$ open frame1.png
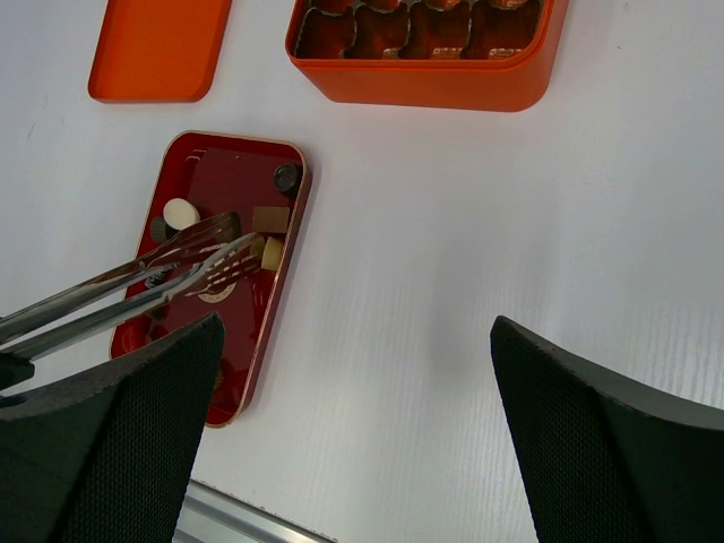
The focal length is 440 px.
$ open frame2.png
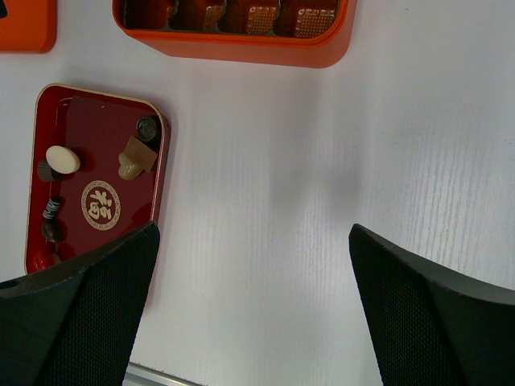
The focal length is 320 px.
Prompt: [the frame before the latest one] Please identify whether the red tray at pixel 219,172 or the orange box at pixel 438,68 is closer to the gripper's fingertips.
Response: orange box

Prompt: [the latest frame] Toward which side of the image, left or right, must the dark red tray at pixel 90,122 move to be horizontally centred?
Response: right

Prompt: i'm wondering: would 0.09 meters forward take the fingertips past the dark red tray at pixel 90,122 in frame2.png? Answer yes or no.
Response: No.

